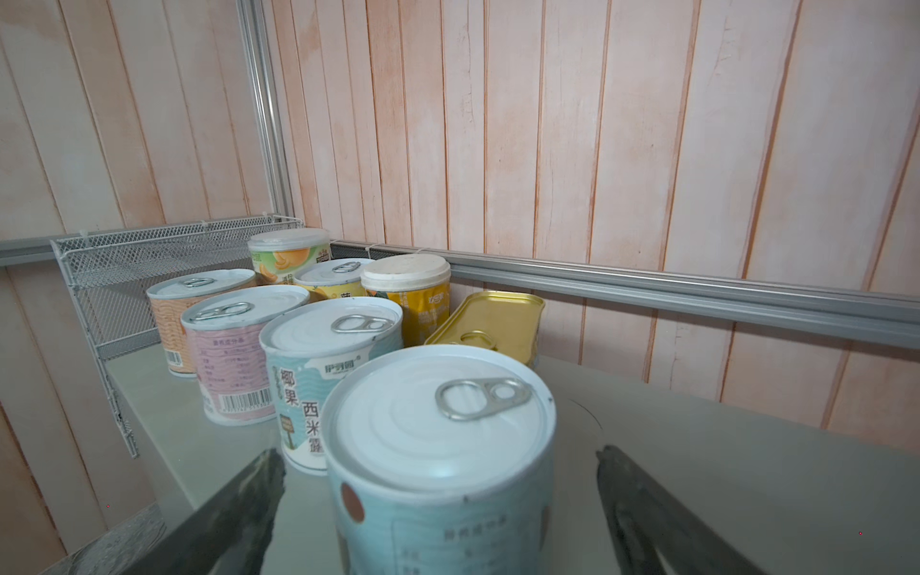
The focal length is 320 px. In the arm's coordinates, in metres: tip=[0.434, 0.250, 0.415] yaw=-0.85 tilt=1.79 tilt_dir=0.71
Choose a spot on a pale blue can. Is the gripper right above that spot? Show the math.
Pale blue can: at (439, 448)
Spot straight below the gripper: (434, 464)
Gap right in the image: about 0.002 m
Gap up in the image: about -0.006 m, ignoring height (the point only appears above the landing spot because of the viewpoint)
Image right, in the arm's axes = (cos(yaw), sin(yaw)) = (cos(-0.85), sin(-0.85)) = (0.660, -0.751)
Image up, in the arm's axes = (-sin(yaw), cos(yaw)) = (0.751, 0.660)
Move = gap right * image right + gap up * image up = 0.002 * (0.660, -0.751) + (-0.006) * (0.751, 0.660) = (-0.003, -0.005) m
Goal = tip + move = (0.434, 0.250) + (-0.003, -0.005) = (0.431, 0.245) m
Distance to move = sqrt((-0.003)^2 + (-0.005)^2) = 0.006 m
Lined up (within 0.02 m)? 0.006 < 0.02, so yes
